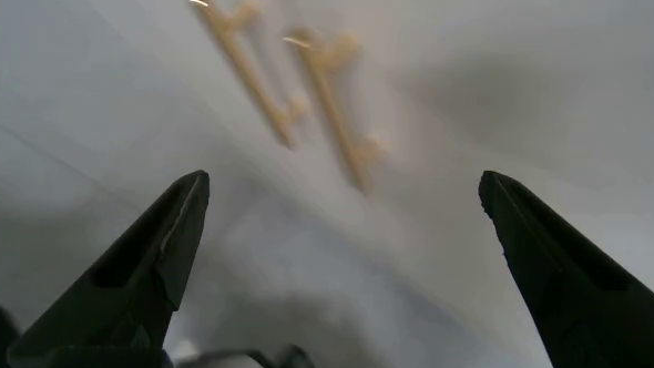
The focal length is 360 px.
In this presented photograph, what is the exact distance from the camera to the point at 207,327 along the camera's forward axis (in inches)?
34.38

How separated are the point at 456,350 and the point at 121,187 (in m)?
0.721

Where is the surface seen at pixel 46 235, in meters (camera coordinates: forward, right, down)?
(0.623, -0.488, 0.090)

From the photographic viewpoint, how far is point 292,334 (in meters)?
0.815

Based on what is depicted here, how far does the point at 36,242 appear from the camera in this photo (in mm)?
617

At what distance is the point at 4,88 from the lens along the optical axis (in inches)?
18.81

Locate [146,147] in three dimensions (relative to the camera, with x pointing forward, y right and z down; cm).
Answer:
(68.4, -33.9, -6.8)

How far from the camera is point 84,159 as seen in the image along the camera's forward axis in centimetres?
60.6

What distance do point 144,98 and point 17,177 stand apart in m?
0.224

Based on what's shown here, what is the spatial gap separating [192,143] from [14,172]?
11.68 inches

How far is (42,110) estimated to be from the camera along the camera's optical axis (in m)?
0.523

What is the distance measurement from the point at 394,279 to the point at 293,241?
266 millimetres

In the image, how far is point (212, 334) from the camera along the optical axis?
864 mm

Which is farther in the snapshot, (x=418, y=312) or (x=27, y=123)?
(x=418, y=312)

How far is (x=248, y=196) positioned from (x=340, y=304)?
37.5 cm

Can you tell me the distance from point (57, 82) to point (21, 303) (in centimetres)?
42.4

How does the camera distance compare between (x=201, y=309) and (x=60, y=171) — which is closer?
(x=60, y=171)

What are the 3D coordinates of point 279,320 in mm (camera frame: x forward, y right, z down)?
(835, -108, 316)

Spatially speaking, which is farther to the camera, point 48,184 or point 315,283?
point 315,283

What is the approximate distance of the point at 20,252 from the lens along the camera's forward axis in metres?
0.605

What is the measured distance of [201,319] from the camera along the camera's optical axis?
88.7cm
